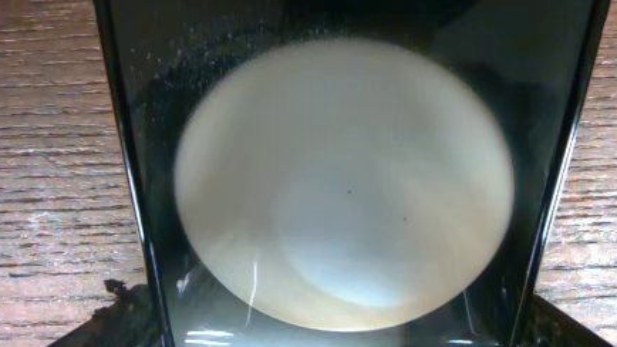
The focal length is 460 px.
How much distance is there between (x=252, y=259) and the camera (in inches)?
3.20

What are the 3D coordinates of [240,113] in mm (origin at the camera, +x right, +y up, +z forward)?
(-10, 9, 70)

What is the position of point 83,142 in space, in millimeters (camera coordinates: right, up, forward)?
(-41, 6, 88)

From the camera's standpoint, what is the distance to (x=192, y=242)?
81 mm

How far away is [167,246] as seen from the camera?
0.083m

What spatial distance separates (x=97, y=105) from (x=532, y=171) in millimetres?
76

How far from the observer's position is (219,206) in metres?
0.077

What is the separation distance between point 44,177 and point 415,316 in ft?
0.246

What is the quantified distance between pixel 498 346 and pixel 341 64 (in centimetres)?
6.4

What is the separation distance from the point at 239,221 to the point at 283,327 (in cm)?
2.5

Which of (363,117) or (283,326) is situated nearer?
(363,117)

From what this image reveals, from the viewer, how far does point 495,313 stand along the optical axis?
0.085 metres

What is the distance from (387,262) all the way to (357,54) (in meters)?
0.036

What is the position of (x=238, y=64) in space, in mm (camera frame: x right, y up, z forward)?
(-10, 16, 67)

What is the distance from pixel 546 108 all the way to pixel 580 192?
23 mm

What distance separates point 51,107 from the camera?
85 millimetres

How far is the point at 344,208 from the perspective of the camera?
75 millimetres

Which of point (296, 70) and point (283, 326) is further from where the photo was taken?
point (283, 326)

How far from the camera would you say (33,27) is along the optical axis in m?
0.079

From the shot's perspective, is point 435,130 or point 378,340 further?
point 378,340

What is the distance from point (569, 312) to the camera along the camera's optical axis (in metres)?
0.094
